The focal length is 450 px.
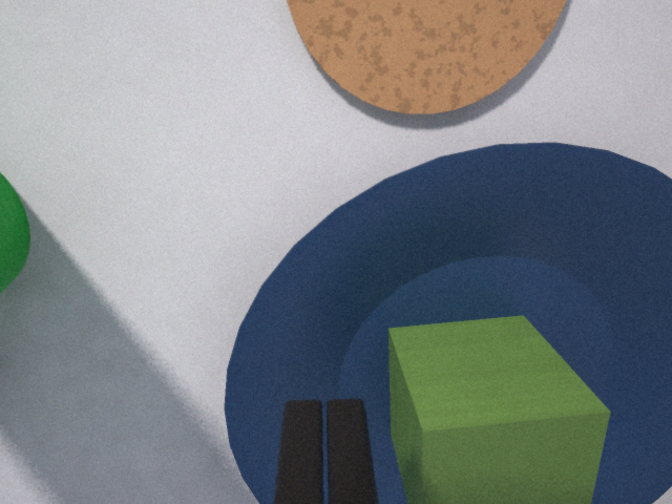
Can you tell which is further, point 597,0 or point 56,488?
point 56,488

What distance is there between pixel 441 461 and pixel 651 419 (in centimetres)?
12.6

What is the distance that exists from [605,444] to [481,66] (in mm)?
177

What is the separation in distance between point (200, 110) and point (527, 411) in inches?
5.43

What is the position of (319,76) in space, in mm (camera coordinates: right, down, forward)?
(-5, -57, 145)

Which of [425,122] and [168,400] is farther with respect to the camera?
[168,400]

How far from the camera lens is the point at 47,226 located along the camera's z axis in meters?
0.157

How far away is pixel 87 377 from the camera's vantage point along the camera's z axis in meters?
0.182

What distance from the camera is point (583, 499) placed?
143mm

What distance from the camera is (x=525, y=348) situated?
0.526 feet

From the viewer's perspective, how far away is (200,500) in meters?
0.211

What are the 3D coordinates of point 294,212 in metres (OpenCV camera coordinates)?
(-0.015, -0.014, 0.162)

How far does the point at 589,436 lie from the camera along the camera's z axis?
0.435 ft

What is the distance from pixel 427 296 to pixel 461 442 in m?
0.058

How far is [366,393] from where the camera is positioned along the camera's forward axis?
0.190 m

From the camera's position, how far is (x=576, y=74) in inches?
5.92

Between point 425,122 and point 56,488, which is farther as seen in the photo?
point 56,488
